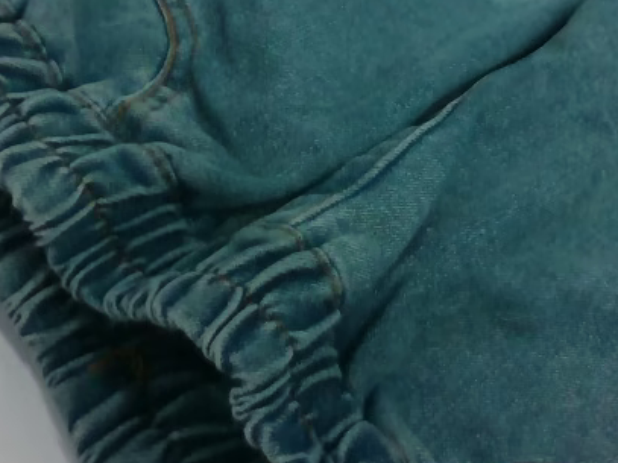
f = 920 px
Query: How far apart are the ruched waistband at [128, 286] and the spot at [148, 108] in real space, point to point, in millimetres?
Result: 59 mm
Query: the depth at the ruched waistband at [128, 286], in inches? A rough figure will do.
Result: 9 in
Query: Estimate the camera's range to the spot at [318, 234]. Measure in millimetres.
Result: 256 mm
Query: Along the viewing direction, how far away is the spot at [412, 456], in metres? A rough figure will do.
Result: 0.25 m
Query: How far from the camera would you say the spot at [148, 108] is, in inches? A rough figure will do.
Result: 10 in
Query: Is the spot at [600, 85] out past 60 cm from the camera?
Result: no
